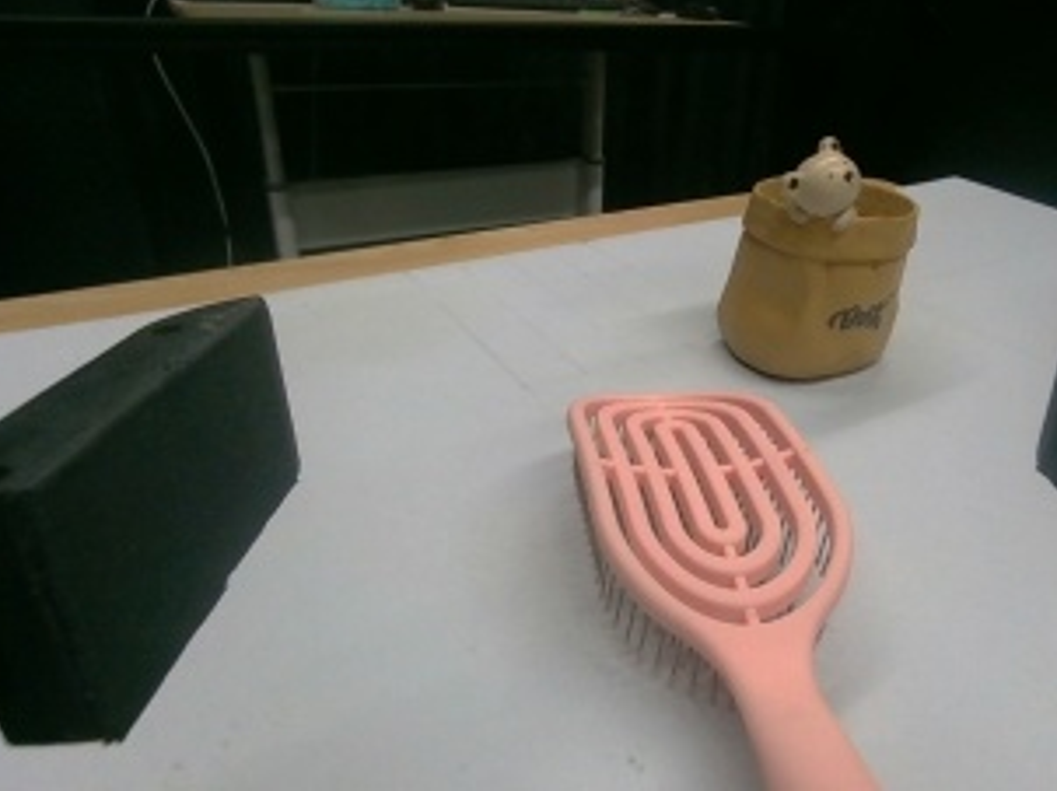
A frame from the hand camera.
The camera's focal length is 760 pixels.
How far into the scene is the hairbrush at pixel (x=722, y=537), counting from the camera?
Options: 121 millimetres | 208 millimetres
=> 208 millimetres
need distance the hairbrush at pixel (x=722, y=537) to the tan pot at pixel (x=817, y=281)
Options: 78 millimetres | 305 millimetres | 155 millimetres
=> 155 millimetres
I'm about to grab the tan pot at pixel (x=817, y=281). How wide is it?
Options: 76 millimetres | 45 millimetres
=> 76 millimetres
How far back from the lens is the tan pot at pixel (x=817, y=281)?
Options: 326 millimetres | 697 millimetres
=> 326 millimetres
